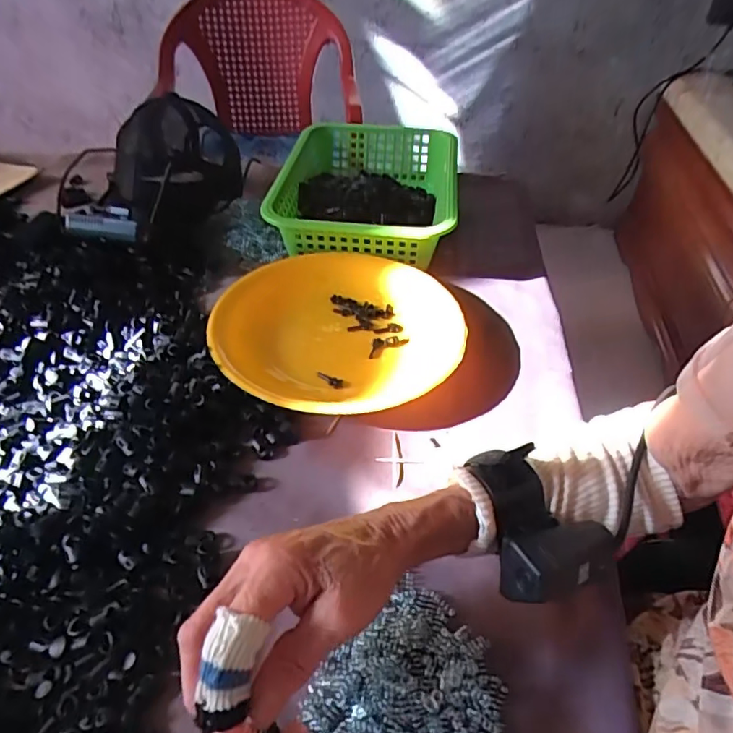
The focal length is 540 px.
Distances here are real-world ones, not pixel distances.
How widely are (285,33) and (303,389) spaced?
1.099 metres

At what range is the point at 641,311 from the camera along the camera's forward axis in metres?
1.511

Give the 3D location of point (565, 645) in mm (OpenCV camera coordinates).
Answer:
(126, 177, 343)

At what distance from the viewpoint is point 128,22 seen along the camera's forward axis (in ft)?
5.004

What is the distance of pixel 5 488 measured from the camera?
1.373 ft

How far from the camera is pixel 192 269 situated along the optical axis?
2.071ft

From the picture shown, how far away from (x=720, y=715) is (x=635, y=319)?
57.19 inches

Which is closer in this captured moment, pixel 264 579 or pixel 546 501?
pixel 264 579

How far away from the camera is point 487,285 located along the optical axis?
64.4cm

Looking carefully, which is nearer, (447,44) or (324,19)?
(324,19)

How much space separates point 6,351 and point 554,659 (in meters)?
0.521

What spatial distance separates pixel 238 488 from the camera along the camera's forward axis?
0.433m

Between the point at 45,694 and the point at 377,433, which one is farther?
the point at 377,433

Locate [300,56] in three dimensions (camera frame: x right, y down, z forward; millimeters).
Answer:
(-155, -726, 1269)

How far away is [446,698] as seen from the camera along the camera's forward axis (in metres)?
0.323

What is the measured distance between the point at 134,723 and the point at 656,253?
1.508 m

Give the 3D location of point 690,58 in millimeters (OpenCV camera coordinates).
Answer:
(862, -818, 1439)

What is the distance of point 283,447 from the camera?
464mm

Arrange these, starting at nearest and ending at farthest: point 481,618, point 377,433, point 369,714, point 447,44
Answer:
point 369,714 → point 481,618 → point 377,433 → point 447,44

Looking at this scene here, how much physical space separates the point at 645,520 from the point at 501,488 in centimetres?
10.9

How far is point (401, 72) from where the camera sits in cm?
148.7

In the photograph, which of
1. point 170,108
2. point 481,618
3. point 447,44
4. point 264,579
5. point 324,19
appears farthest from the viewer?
point 447,44

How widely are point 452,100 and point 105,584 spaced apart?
1606 millimetres
